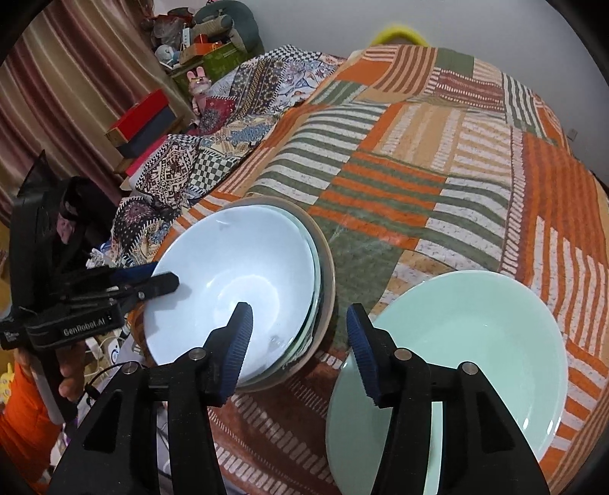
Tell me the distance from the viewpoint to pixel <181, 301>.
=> about 18.6 centimeters
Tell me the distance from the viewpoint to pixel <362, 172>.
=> about 24.9 centimeters
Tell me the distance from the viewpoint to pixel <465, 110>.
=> about 26.0 centimeters
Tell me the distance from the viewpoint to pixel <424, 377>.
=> about 6.1 centimeters
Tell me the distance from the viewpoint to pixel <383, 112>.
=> about 29.0 centimeters
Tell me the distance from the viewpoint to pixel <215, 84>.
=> about 68.8 centimeters
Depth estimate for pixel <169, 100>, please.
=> about 117.4 centimeters
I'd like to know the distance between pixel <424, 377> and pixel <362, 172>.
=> about 23.2 centimeters
